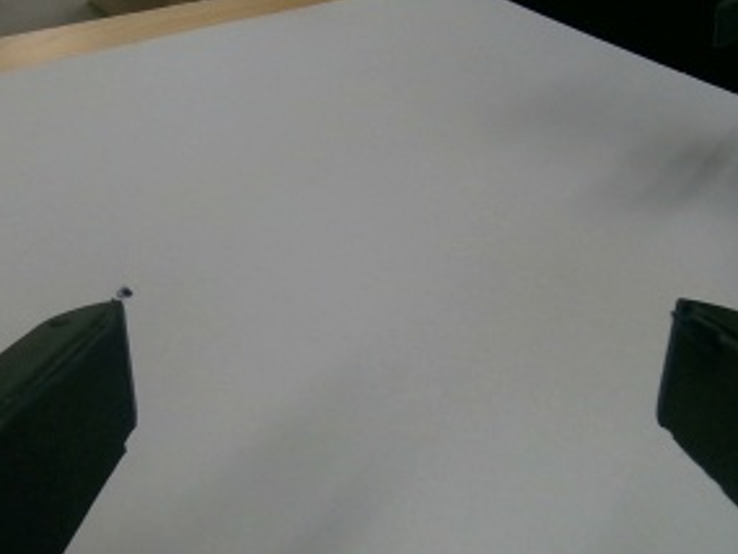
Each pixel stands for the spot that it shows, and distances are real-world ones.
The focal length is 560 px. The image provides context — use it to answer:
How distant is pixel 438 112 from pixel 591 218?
130 millimetres

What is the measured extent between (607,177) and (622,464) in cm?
21.4

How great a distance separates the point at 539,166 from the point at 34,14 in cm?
195.3

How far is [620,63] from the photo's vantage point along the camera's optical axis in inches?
20.74

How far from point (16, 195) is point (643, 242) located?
0.332 metres

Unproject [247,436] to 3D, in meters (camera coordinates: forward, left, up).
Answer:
(0.195, 0.043, -0.056)

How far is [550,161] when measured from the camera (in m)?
0.374

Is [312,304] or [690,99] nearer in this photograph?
[312,304]

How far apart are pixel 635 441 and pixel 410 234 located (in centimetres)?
13.8

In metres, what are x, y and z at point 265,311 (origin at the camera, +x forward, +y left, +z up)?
(0.238, 0.044, -0.015)

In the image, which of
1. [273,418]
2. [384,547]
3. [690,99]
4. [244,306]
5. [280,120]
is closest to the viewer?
[384,547]

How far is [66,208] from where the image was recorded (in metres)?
0.262

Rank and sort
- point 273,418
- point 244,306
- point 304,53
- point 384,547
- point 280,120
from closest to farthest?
point 384,547, point 273,418, point 244,306, point 280,120, point 304,53

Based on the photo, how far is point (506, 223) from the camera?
31.5 centimetres

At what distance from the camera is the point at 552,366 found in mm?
245

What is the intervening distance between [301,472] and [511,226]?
0.186 metres

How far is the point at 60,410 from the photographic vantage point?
68mm

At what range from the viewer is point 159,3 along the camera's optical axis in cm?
163.2

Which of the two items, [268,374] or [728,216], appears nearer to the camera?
[268,374]

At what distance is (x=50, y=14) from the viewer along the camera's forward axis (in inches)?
68.82

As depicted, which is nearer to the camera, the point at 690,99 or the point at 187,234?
the point at 187,234

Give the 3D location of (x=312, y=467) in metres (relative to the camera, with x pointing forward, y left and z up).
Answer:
(0.191, 0.020, -0.066)

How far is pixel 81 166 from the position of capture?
0.286 metres
